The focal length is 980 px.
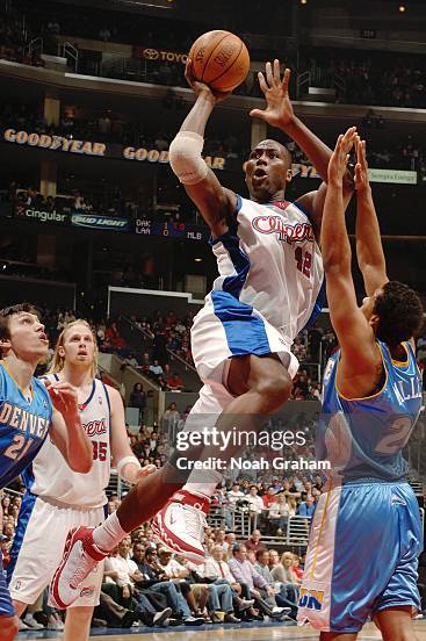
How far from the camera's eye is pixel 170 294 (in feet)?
103

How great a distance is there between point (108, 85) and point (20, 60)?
288cm

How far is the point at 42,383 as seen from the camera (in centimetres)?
535

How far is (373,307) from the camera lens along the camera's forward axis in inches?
179

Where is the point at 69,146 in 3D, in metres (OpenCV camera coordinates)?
(-4.52, -5.45, 30.72)

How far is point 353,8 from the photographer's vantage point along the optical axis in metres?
37.4

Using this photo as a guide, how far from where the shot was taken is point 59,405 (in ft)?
16.4

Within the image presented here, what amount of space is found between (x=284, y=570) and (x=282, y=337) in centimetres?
1056

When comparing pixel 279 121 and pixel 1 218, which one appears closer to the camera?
pixel 279 121

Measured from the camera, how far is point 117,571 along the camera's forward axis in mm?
12265

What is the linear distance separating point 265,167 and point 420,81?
31.7 metres

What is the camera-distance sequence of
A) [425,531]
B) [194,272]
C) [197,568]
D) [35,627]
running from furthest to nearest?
[194,272], [425,531], [197,568], [35,627]

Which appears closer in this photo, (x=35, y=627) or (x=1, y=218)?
(x=35, y=627)

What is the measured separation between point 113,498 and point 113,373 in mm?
12888

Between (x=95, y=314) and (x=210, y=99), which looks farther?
(x=95, y=314)

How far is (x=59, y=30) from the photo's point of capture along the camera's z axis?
3397 centimetres

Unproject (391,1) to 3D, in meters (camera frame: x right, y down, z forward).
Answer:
(6.85, -12.22, 37.49)

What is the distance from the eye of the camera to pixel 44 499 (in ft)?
20.7

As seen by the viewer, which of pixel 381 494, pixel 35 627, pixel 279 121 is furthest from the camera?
pixel 35 627

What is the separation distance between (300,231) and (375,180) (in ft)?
90.4

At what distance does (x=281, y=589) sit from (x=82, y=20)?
82.9ft

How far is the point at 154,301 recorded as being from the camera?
31.4m

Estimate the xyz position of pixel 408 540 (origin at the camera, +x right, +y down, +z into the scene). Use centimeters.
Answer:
(88, 99, 438)
